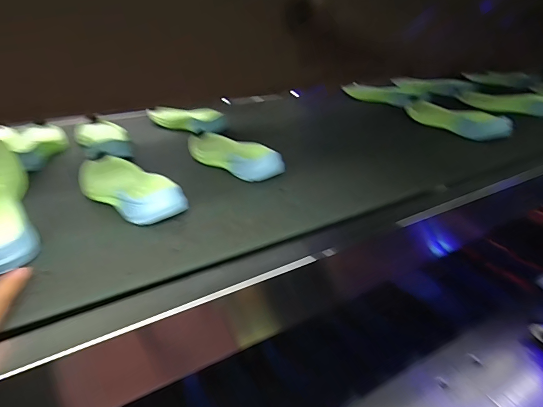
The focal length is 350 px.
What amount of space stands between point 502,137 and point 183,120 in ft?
2.541

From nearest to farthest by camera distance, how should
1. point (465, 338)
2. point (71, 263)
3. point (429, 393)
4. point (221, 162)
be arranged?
point (71, 263)
point (221, 162)
point (429, 393)
point (465, 338)

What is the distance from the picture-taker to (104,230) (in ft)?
1.518

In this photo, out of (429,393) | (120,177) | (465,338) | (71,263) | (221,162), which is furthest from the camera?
(465,338)

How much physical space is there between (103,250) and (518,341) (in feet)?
2.981

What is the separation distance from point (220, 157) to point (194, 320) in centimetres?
36.4

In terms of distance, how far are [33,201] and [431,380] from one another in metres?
0.813

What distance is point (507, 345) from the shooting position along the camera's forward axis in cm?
81.4

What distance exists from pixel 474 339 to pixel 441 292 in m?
0.126

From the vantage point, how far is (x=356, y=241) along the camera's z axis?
3.147 feet

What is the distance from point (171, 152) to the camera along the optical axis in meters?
0.699

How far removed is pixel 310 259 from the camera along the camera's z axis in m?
0.399

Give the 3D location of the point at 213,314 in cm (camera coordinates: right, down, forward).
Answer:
(-12.7, 24.3, 76.4)

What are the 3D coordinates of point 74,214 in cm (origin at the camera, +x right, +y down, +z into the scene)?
(-27.7, 1.6, 49.1)

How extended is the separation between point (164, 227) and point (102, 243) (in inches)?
3.03

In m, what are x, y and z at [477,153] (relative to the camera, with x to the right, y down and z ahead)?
(0.578, -0.140, 0.979)

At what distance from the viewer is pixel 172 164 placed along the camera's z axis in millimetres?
659

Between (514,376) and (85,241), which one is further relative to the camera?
(514,376)

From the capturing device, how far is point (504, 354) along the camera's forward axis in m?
0.791

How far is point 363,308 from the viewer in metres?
0.981

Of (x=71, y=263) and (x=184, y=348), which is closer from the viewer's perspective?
(x=71, y=263)

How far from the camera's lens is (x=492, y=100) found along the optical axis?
1.218 metres
